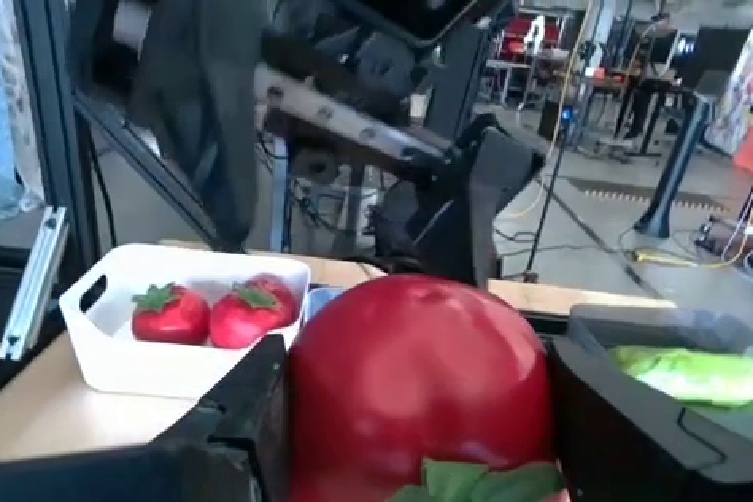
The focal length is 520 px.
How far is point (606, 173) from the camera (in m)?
4.83
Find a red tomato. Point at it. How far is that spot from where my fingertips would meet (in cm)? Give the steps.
Where the fingertips would meet: pixel (431, 375), depth ≈ 10.9 cm
Red tomato: pixel (170, 308), depth ≈ 46.2 cm
Ahead = object depth - fingertip depth = 46.2 - 10.9 = 35.3 cm
Right of the fingertips ≈ -19.8 cm
Down from the fingertips ≈ 0.1 cm
Distance = √(ahead² + right² + down²) = √(35.3² + (-19.8)² + 0.1²) = 40.5 cm
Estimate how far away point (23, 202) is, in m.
3.00
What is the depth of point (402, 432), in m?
0.09
